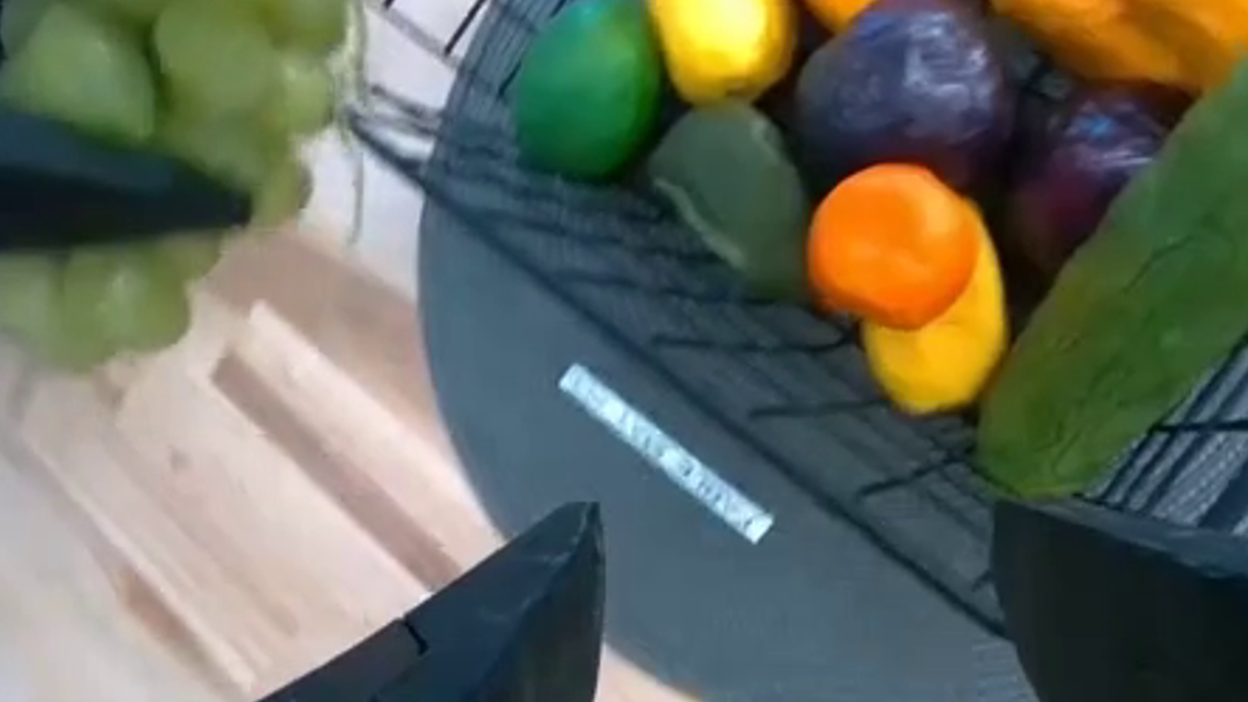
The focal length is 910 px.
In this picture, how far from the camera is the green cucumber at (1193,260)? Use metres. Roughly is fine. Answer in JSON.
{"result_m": 0.20}

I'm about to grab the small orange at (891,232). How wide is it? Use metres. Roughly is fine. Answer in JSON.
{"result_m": 0.04}

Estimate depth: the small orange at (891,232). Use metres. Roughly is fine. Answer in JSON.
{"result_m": 0.23}

